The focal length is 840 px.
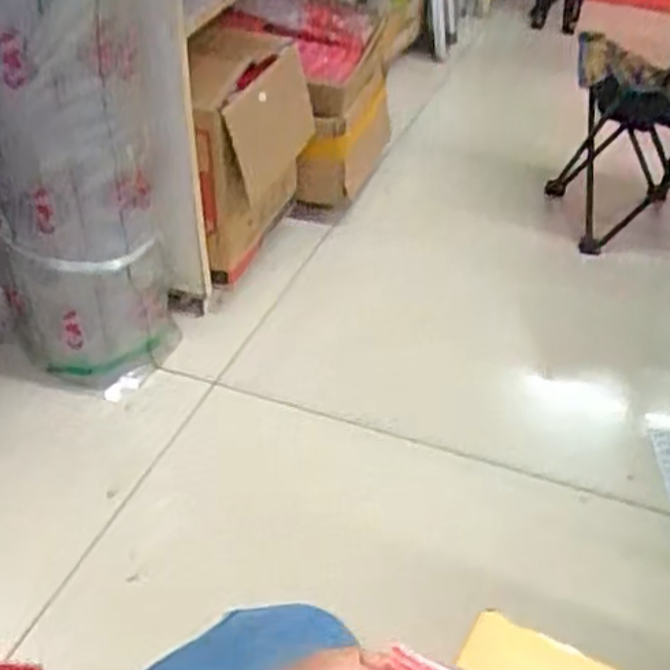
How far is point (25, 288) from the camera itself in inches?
52.08

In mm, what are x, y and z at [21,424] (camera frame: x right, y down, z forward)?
(-454, 130, 1232)

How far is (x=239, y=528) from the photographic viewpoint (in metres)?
1.158

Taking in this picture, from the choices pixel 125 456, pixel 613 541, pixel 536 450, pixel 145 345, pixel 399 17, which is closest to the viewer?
pixel 613 541

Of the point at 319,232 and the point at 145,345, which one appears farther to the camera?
the point at 319,232

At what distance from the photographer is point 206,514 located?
1.169 meters

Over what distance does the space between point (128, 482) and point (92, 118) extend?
1.611ft

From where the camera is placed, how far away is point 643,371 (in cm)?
151.5

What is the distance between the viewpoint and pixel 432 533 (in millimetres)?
1158

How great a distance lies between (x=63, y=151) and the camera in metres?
1.135

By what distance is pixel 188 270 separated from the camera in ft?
4.735

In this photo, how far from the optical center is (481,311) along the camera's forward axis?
64.23 inches

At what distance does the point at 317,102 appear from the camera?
175.5 cm

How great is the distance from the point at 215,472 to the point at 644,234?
115.1 cm

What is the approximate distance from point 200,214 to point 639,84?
2.975ft

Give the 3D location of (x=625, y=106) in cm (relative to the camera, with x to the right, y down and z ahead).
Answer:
(58.4, -45.8, 168.5)

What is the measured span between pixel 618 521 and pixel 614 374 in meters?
0.464

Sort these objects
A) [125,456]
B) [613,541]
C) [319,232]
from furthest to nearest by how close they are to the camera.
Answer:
1. [319,232]
2. [125,456]
3. [613,541]

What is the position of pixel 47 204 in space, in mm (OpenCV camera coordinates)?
(-398, -179, 1199)

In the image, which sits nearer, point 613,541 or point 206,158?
point 613,541

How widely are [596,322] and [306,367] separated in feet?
1.844

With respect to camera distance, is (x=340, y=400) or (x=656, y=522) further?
(x=340, y=400)

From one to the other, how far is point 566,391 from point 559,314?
168mm
